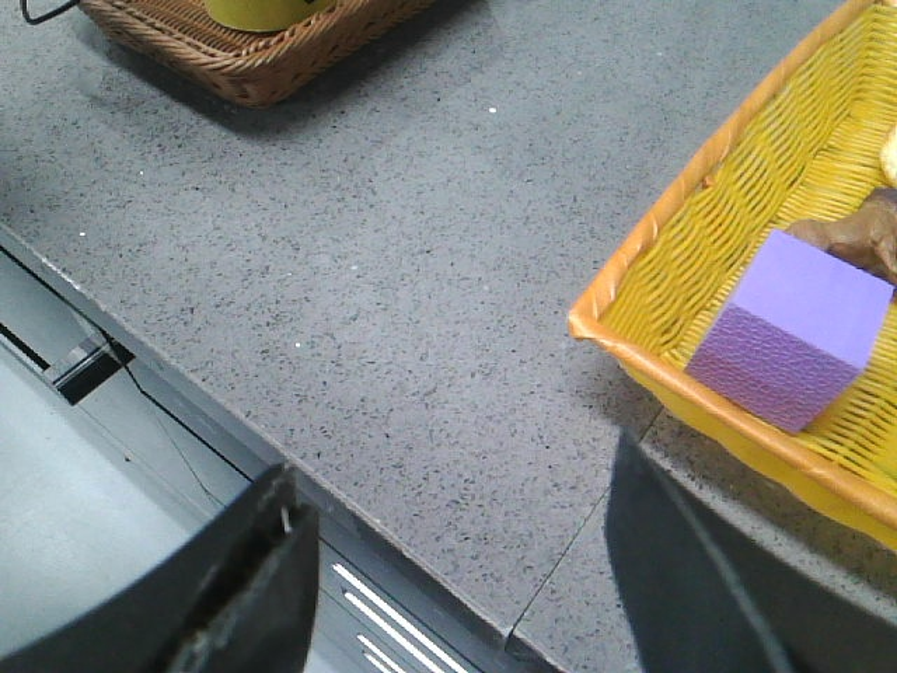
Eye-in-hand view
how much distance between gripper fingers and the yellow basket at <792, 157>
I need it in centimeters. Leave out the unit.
41.6
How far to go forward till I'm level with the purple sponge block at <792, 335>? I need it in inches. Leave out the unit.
7.1
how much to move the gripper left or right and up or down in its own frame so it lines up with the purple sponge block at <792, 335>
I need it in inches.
right 5.7, down 1.6
